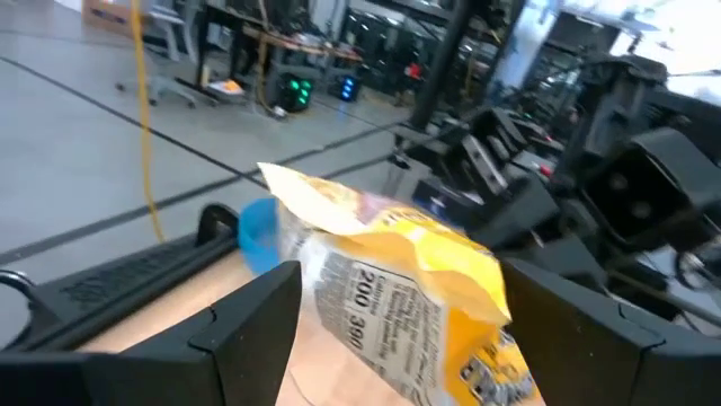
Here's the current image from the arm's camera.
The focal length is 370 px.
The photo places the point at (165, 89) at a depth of 354.6 centimetres.
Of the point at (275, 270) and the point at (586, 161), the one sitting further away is the point at (586, 161).
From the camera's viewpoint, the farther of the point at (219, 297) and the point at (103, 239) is the point at (103, 239).
